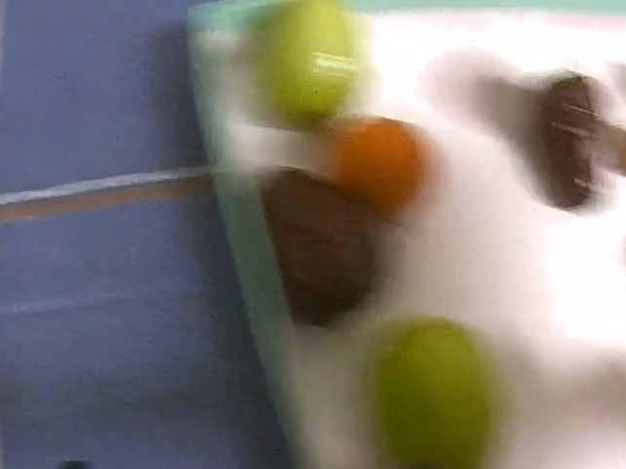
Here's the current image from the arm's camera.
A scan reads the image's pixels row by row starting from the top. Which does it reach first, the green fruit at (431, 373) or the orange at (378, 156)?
the orange
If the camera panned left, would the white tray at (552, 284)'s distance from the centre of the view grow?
yes
